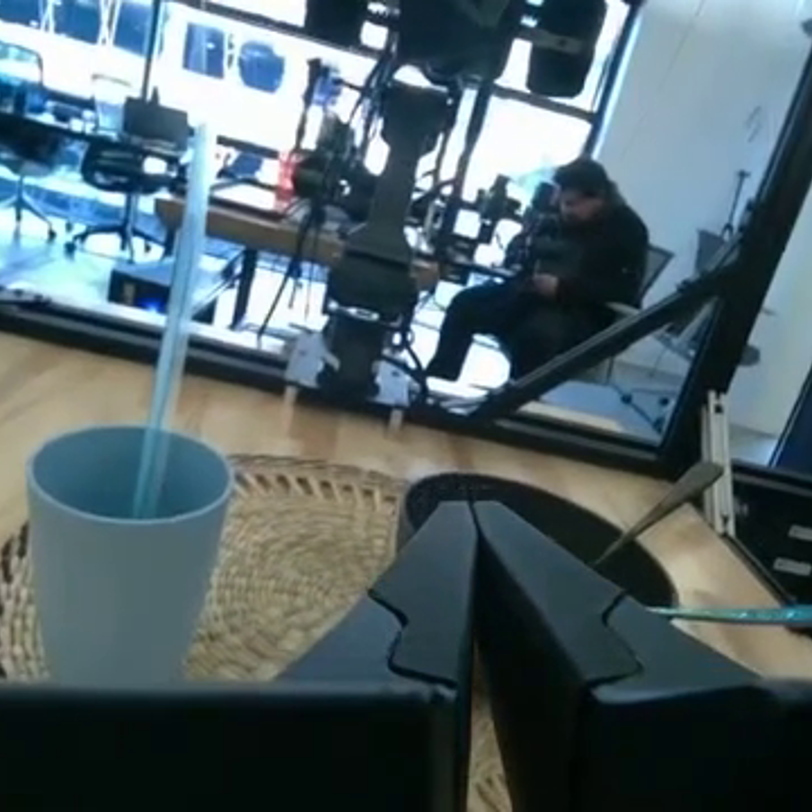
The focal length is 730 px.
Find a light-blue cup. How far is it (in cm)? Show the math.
Location: (120, 565)
Edge pixels: (32, 557), (217, 557)
Span in the image = 217 − 32 = 185 px
Physical span ≈ 6.9 cm
Distance from the camera = focal length × physical span / span in the image = 730 × 6.9 / 185 = 27.2 cm
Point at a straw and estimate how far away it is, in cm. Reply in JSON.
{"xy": [201, 168], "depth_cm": 34.3}
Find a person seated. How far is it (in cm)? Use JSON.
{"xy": [542, 312], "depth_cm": 259.6}
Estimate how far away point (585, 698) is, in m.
0.059
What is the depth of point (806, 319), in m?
3.734
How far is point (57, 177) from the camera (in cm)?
381.5
